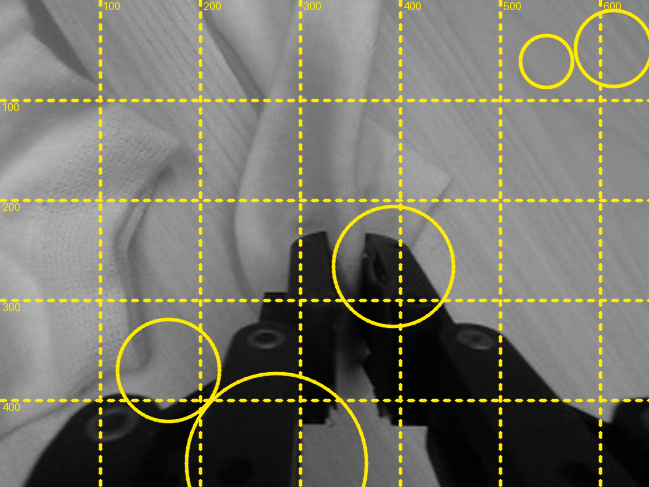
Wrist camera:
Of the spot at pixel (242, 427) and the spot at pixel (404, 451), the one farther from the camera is the spot at pixel (404, 451).
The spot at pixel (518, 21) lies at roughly 0.16 m from the camera.
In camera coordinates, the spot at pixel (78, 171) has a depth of 0.10 m.
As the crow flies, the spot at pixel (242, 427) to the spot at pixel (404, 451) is 0.08 m.
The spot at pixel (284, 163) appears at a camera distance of 0.09 m.
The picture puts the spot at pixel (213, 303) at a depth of 0.11 m.
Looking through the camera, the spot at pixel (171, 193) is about 0.11 m away.
